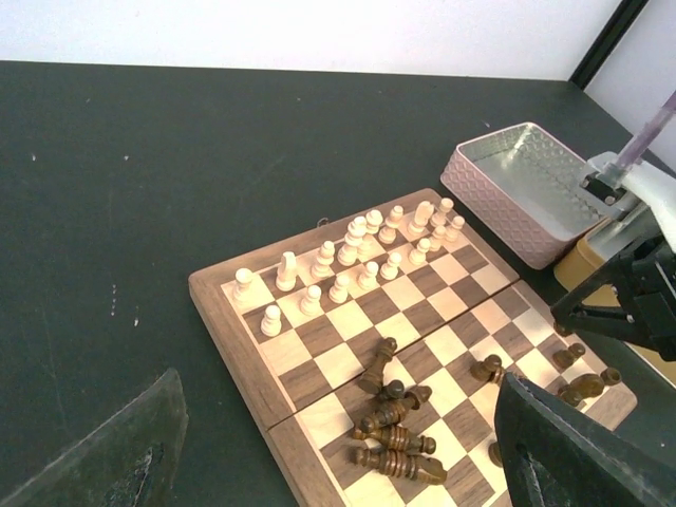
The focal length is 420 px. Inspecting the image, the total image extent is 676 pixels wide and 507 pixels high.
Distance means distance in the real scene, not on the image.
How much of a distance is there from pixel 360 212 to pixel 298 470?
9.99 inches

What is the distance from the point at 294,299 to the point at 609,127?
713 millimetres

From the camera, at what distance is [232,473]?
28.1cm

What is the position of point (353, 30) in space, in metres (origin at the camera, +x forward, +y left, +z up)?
(0.645, -0.021, 0.355)

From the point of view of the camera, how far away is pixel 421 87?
68.5cm

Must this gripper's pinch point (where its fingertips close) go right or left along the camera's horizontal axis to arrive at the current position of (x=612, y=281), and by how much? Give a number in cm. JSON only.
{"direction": "right", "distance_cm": 17.5}

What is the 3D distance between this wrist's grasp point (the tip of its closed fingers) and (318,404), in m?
0.216

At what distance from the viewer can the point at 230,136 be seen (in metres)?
0.502

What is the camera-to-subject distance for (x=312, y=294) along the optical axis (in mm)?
326

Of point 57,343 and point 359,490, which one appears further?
point 57,343

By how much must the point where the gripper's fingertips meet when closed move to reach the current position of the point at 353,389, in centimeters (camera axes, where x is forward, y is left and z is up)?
(21.6, -1.0, -6.7)

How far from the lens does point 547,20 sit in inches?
29.28

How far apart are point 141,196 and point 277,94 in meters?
0.262

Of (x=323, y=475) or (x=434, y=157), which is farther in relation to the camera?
(x=434, y=157)

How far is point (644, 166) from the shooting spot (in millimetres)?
265

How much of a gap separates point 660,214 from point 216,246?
0.345m

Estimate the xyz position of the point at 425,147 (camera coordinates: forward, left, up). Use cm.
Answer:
(57.6, -11.9, 15.1)

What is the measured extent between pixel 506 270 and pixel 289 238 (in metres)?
0.221

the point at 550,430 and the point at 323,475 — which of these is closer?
the point at 550,430

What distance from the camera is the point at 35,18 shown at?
510mm

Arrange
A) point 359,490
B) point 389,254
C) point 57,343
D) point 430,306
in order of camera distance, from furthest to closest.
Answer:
point 389,254 → point 430,306 → point 57,343 → point 359,490

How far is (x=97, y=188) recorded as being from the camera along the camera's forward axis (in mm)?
411

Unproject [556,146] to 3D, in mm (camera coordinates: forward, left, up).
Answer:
(566, -298, 151)

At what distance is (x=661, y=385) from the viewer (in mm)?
406

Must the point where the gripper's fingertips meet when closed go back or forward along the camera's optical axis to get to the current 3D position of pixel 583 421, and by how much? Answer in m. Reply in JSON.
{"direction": "back", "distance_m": 0.026}

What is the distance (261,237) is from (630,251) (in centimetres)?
30.5

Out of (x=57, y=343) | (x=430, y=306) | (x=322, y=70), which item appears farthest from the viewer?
(x=322, y=70)
